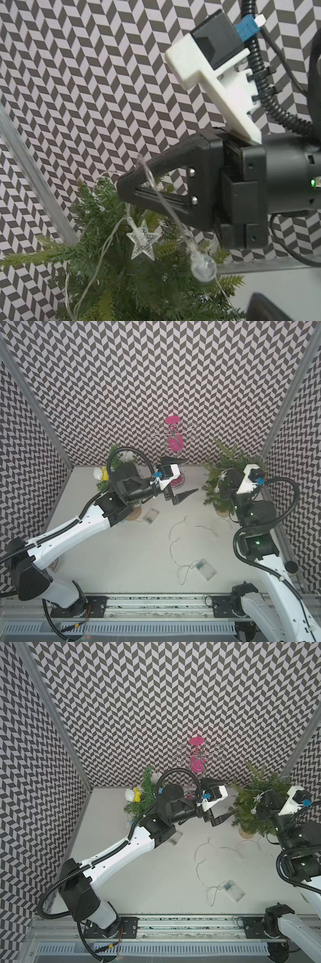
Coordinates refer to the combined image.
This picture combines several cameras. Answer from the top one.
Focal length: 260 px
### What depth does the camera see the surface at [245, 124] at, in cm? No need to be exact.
About 19 cm from the camera.

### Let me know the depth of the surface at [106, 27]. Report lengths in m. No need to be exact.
Approximately 0.50 m.

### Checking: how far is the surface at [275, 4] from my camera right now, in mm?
The camera is 463 mm from the surface at [275, 4].

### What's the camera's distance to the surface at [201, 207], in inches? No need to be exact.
Roughly 7 in from the viewpoint.

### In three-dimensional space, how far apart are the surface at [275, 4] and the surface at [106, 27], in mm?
About 285 mm, straight-line.

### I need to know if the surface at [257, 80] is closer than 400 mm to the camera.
Yes.

